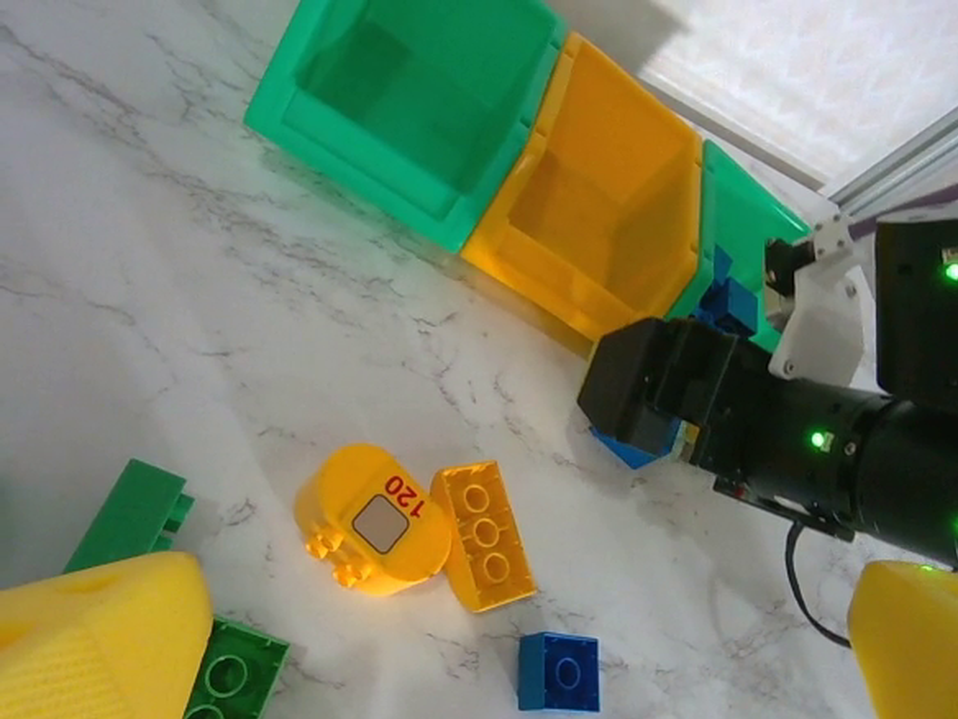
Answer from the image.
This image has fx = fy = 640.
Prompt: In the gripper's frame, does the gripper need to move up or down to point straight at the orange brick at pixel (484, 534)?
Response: Down.

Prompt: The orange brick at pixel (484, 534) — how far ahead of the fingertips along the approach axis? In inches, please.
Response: 6.2 inches.

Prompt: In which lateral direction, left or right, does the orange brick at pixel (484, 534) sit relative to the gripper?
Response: Left.

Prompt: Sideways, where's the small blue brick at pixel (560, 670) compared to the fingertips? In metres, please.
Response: Right 0.014 metres.

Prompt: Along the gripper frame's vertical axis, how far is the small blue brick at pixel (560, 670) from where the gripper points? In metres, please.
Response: Down 0.179 metres.

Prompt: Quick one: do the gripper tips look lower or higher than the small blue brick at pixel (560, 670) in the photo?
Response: Higher.

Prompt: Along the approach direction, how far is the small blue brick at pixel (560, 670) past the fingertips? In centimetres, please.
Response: 12.1 centimetres.

